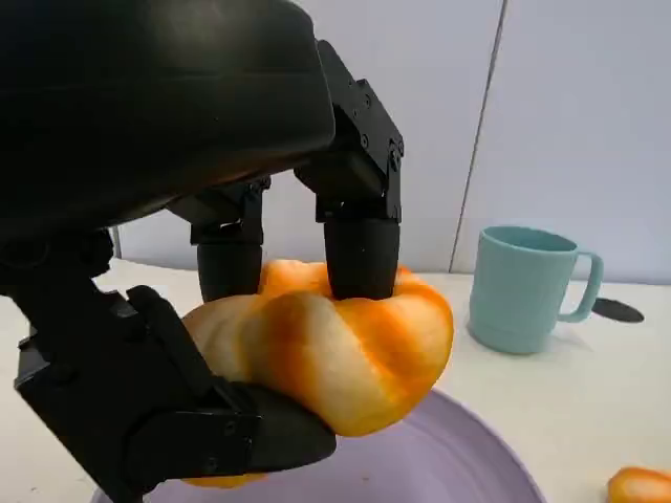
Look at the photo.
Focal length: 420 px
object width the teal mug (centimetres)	10.5
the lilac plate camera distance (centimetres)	23.6
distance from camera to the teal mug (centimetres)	33.3
